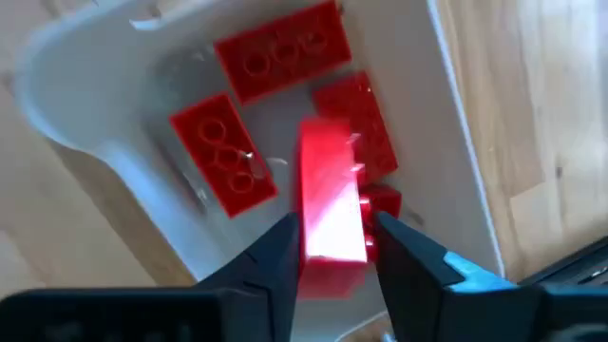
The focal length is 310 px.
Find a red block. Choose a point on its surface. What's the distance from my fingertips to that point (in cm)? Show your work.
Where the fingertips would meet: at (339, 225), depth ~ 10.9 cm
Red block: at (332, 205), depth ~ 10.5 cm
Ahead = object depth - fingertip depth = 10.5 - 10.9 = -0.4 cm
Right of the fingertips ~ -0.3 cm
Down from the fingertips ~ -0.7 cm
Straight-line distance = sqrt(ahead**2 + right**2 + down**2) = sqrt((-0.4)**2 + (-0.3)**2 + (-0.7)**2) = 0.9 cm
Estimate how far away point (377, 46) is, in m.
0.19
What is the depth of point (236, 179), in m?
0.17
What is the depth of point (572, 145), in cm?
24.7
